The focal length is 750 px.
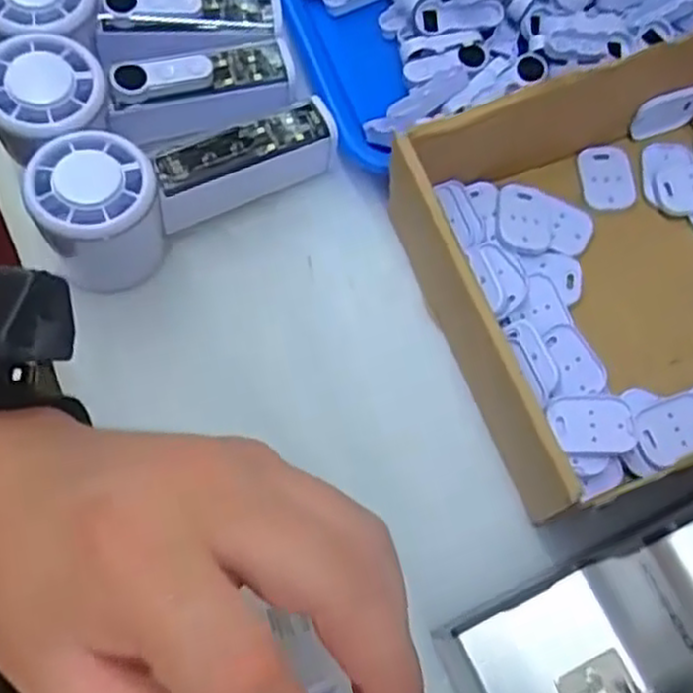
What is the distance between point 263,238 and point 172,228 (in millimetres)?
47

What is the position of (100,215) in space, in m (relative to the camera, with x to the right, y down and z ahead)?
(-0.109, -0.058, 0.335)

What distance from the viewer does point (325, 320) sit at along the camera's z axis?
391 mm

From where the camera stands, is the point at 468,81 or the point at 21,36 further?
the point at 468,81

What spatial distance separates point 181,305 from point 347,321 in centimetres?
8.7

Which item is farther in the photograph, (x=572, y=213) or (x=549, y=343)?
(x=572, y=213)

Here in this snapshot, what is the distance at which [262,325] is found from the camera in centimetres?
39.5

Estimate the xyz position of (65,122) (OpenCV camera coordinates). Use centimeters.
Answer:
(-13.1, -10.5, 35.5)

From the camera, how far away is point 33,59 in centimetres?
36.3

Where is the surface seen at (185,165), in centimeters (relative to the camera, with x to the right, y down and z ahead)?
(-7.8, -8.9, 36.8)

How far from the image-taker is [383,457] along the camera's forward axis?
0.370 meters

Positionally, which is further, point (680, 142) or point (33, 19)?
point (680, 142)

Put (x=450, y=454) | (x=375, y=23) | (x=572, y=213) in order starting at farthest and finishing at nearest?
(x=375, y=23), (x=572, y=213), (x=450, y=454)

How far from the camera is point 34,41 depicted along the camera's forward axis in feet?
1.199

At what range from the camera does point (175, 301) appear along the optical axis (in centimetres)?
39.3

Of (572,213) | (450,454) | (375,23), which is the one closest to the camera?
(450,454)

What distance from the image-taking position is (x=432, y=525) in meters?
0.349

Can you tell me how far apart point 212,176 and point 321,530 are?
232 millimetres

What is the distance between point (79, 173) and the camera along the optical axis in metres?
0.346

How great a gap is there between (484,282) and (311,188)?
0.353 ft

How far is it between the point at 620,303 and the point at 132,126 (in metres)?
0.457

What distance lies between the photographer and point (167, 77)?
1.255 feet

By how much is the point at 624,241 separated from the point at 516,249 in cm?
30.5
